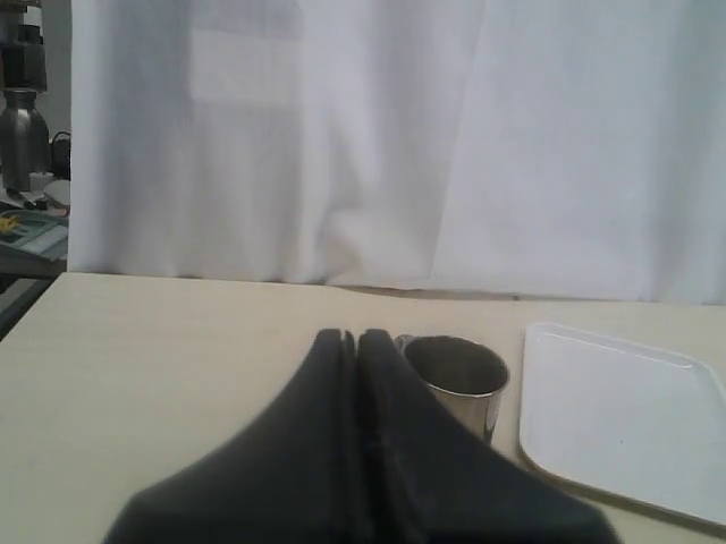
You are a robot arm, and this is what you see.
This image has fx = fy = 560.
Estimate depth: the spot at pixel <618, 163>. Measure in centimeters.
Approximately 69.5 cm.

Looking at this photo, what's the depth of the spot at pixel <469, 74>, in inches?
Approximately 24.8 in.

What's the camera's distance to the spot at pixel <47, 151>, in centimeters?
Approximately 100.8 cm.

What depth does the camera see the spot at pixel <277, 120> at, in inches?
Approximately 24.5 in.

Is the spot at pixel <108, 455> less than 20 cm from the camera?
No.

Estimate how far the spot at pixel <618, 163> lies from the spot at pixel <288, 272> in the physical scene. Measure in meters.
Approximately 0.430 m.

